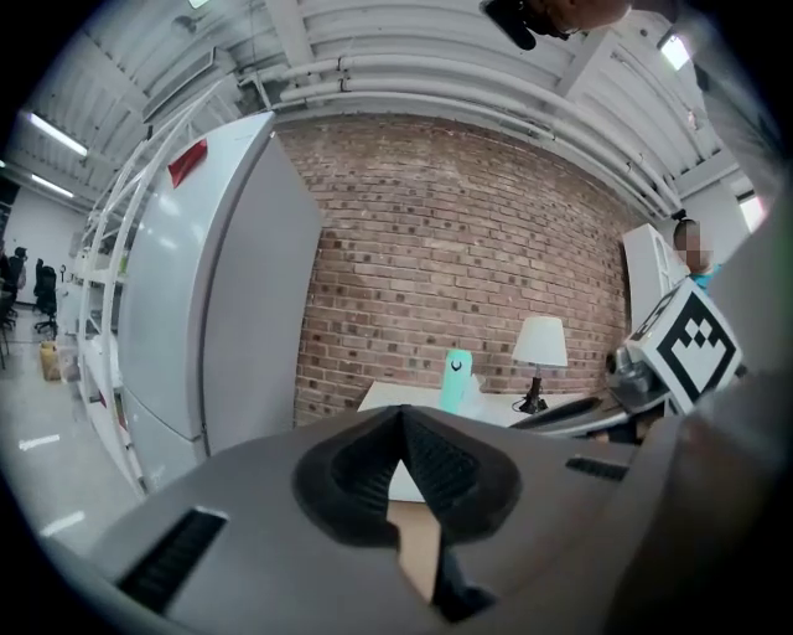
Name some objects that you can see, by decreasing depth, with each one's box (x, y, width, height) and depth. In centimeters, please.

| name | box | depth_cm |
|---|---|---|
| white table lamp | [512, 316, 55, 98] | 54.7 |
| turquoise bottle | [440, 350, 32, 64] | 39.4 |

